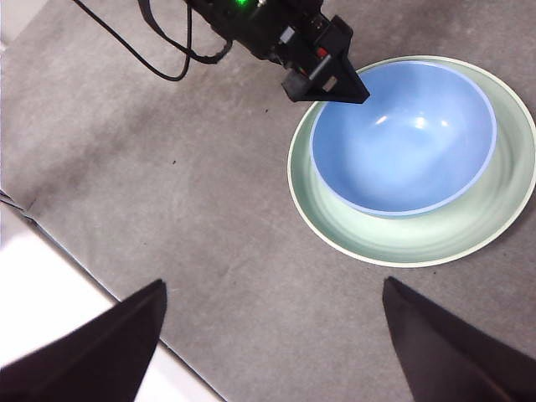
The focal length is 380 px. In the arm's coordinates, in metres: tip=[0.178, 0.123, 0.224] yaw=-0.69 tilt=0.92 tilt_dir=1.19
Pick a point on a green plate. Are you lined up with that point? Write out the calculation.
Green plate: at (419, 239)
Spot straight below the gripper: (373, 355)
Gap right in the picture ≈ 0.047 m
Gap up in the picture ≈ 0.087 m
Picture right, in the arm's axes = (cos(yaw), sin(yaw)) = (cos(-0.69), sin(-0.69)) = (0.771, -0.637)
Picture up, in the arm's axes = (-sin(yaw), cos(yaw)) = (0.637, 0.771)
Move = gap right × picture right + gap up × picture up = 0.047 × (0.771, -0.637) + 0.087 × (0.637, 0.771) = (0.092, 0.037) m
New position = tip + move = (0.178, 0.123) + (0.092, 0.037) = (0.270, 0.160) m
Length of the move = √(0.092² + 0.037²) = 0.099 m
Lined up (within 0.02 m)? 0.099 ≥ 0.02, so no
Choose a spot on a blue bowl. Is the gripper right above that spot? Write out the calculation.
Blue bowl: at (402, 138)
Spot straight below the gripper: (373, 355)
Gap right in the picture ≈ 0.049 m
Gap up in the picture ≈ 0.187 m
Picture right, in the arm's axes = (cos(yaw), sin(yaw)) = (cos(-0.69), sin(-0.69)) = (0.771, -0.637)
Picture up, in the arm's axes = (-sin(yaw), cos(yaw)) = (0.637, 0.771)
Move = gap right × picture right + gap up × picture up = 0.049 × (0.771, -0.637) + 0.187 × (0.637, 0.771) = (0.157, 0.113) m
New position = tip + move = (0.178, 0.123) + (0.157, 0.113) = (0.335, 0.236) m
Length of the move = √(0.157² + 0.113²) = 0.193 m
Lined up (within 0.02 m)? 0.193 ≥ 0.02, so no
